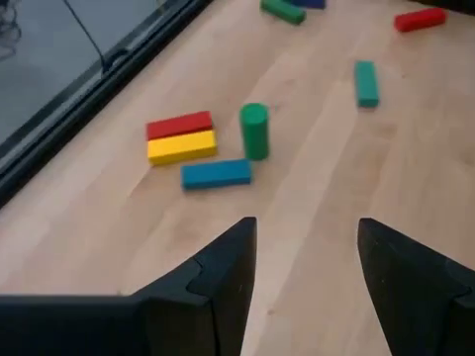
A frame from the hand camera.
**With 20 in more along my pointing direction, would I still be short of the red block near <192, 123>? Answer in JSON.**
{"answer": false}

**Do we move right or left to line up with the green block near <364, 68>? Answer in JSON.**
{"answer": "right"}

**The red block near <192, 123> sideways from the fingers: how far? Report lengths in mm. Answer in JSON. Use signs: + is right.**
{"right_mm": -110}

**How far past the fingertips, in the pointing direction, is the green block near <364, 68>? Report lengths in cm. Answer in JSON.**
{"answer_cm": 35.5}

